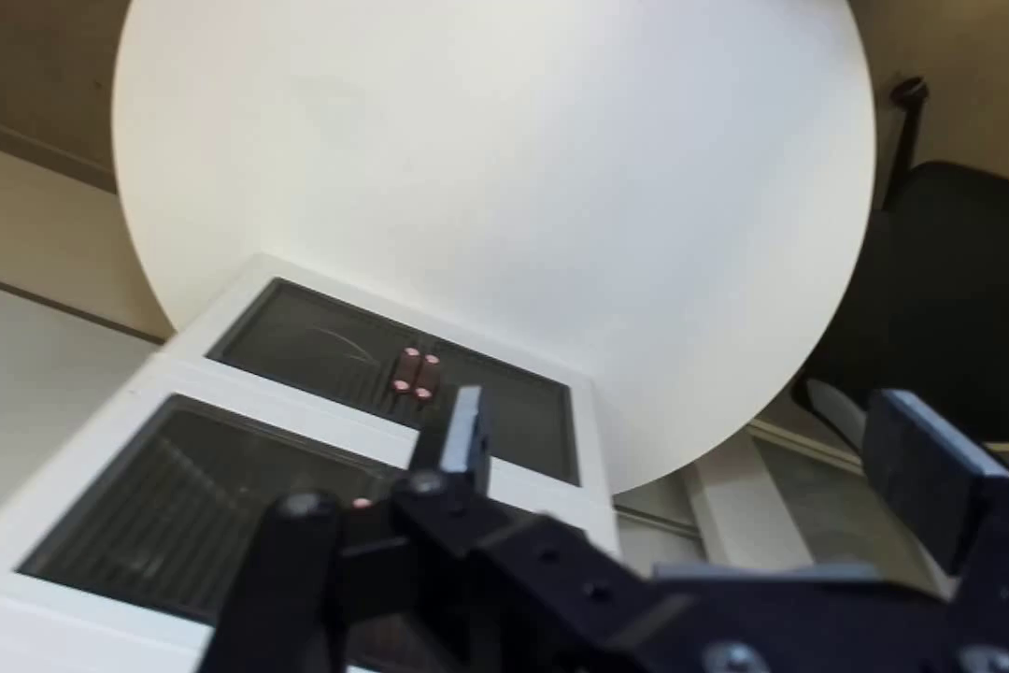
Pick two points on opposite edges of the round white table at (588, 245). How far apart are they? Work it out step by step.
Actual size ≈ 91.0 cm
Edge pixels: (134, 245), (859, 245)
Size in pixels = 859 - 134 = 725 px
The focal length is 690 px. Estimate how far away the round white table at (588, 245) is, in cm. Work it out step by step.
Depth = focal length * actual size / size in pixels = 690 * 91.0 / 725 = 86.6 cm
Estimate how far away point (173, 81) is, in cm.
77.2
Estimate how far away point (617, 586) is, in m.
0.09
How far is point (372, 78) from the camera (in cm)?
76.9
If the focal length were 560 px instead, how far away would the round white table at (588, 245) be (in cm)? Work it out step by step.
Depth = focal length * actual size / size in pixels = 560 * 91.0 / 725 = 70.3 cm
